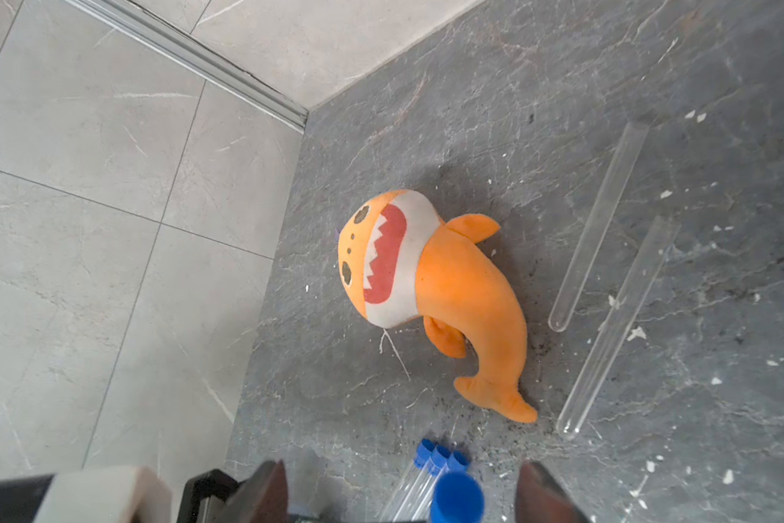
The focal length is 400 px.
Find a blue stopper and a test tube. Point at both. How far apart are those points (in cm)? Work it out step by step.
Blue stopper: pixel (459, 504), depth ~ 12.1 cm
Test tube: pixel (664, 228), depth ~ 26.5 cm
Difference in the image plane ~ 17.5 cm
Depth difference = 26.5 - 12.1 = 14.4 cm
Straight-line distance = sqrt(difference in the image plane**2 + depth difference**2) = sqrt(17.5**2 + 14.4**2) = 22.7 cm
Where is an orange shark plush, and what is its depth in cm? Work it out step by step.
Location: (411, 263)
Opposite edges: (356, 211), (526, 346)
Apparent size = sqrt((526 - 356)**2 + (346 - 211)**2) = 217 px
True size ~ 18.5 cm
Distance from the camera = focal length * true size / apparent size = 400 * 18.5 / 217 = 34.1 cm
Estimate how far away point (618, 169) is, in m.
0.29
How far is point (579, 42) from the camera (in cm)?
35.8
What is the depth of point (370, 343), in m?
0.46
